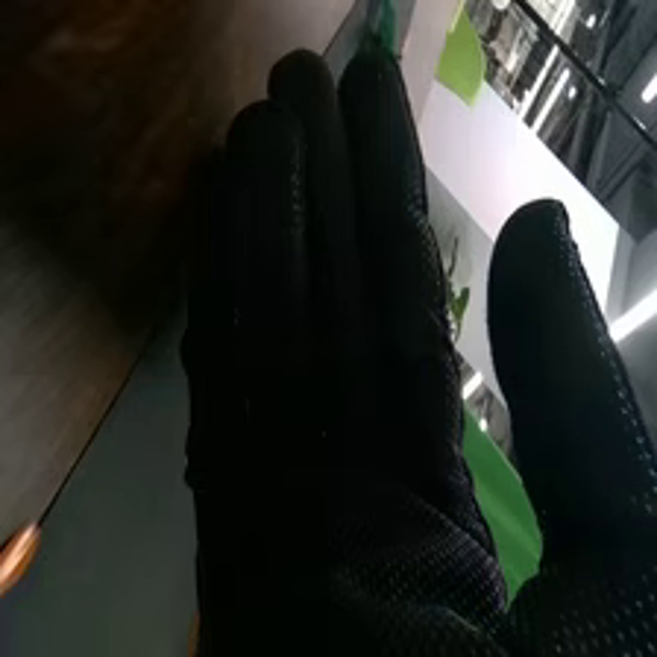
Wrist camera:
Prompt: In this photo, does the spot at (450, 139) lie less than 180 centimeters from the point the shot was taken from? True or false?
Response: false

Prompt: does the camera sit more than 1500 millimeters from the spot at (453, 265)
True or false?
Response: true

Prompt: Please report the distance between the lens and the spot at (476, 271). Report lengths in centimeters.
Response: about 334.6 centimeters

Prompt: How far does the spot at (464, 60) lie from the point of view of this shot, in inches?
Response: about 86.8 inches

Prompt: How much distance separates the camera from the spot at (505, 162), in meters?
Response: about 3.460 meters

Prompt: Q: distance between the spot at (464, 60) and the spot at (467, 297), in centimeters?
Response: about 160.2 centimeters

